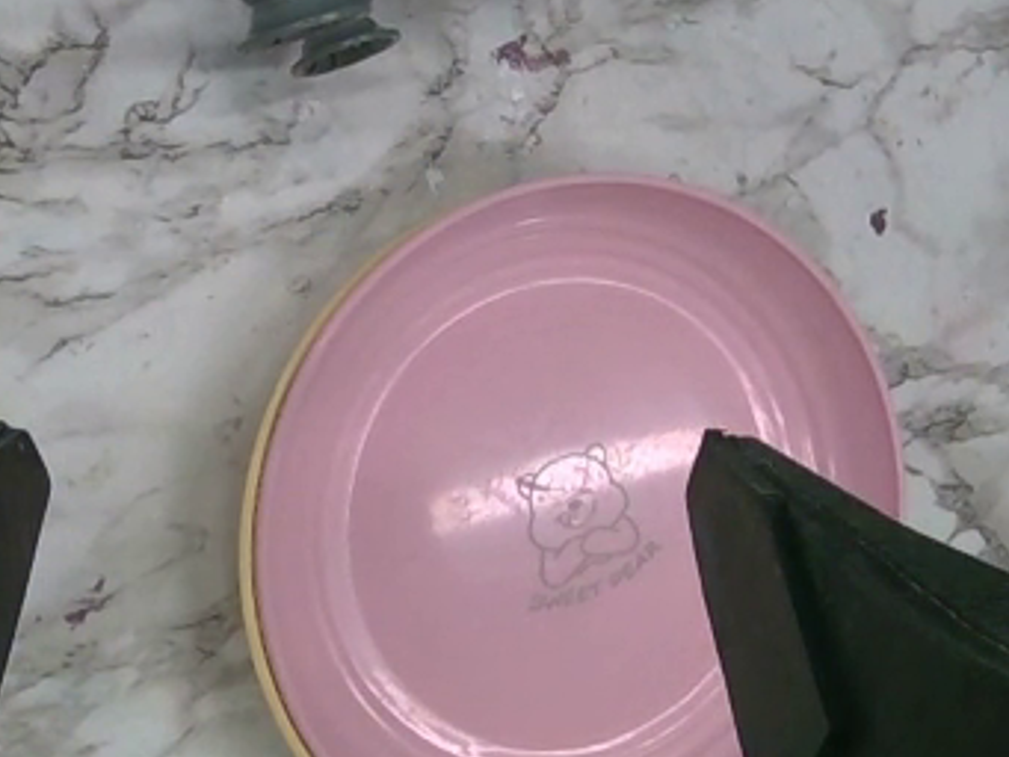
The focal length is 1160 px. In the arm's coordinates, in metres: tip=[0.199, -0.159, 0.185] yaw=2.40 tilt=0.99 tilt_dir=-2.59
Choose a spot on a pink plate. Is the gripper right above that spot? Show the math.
Pink plate: at (486, 643)
Where the gripper would land: (137, 419)
Gap right in the picture ≈ 0.098 m
Gap up in the picture ≈ -0.066 m
Picture right, in the arm's axes = (cos(yaw), sin(yaw)) = (cos(2.40), sin(2.40)) = (-0.737, 0.675)
Picture up, in the arm's axes = (-sin(yaw), cos(yaw)) = (-0.675, -0.737)
Move = gap right · picture right + gap up · picture up = 0.098 · (-0.737, 0.675) + (-0.066) · (-0.675, -0.737) = (-0.028, 0.115) m
Goal = tip + move = (0.199, -0.159) + (-0.028, 0.115) = (0.171, -0.044) m
Length of the move = √((-0.028)² + 0.115²) = 0.118 m
Lined up (within 0.02 m)? 0.118 ≥ 0.02, so no
